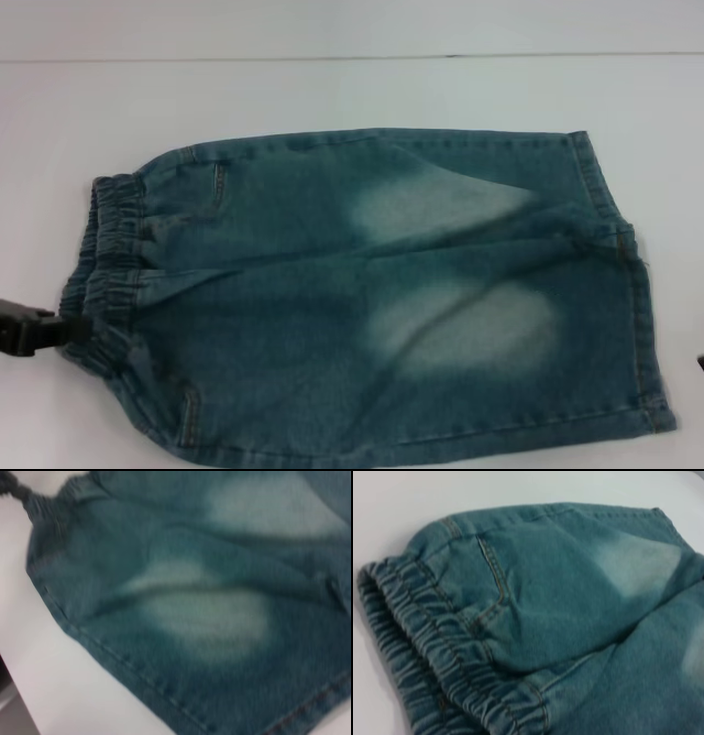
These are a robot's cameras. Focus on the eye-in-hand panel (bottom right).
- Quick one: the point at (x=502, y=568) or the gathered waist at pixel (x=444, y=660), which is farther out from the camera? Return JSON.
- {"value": "point at (x=502, y=568)"}
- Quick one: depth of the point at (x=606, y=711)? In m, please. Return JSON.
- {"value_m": 0.286}
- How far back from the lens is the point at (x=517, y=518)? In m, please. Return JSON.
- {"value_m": 0.379}
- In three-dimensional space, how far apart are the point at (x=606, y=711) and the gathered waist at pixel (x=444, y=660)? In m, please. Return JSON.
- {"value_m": 0.136}
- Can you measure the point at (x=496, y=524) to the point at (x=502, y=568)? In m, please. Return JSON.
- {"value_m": 0.056}
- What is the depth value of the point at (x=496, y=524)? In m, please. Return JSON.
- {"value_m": 0.355}
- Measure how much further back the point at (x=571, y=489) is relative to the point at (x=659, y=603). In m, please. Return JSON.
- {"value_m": 0.079}
